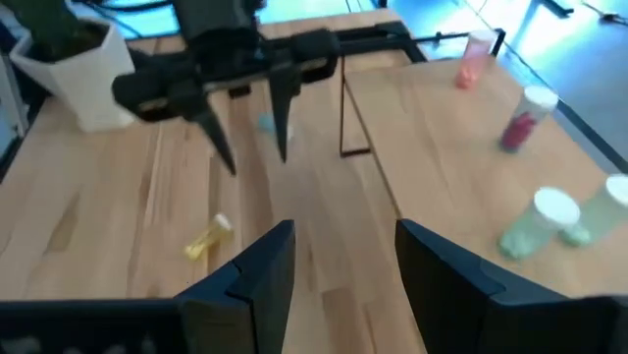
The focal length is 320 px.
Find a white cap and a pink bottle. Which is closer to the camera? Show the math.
White cap: pixel (556, 206), depth ~ 19.6 cm
Pink bottle: pixel (483, 38), depth ~ 32.3 cm
Depths: 19.6 < 32.3
Closer to the camera: white cap
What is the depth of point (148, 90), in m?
0.253
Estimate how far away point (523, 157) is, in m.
0.299
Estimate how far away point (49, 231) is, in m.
0.426
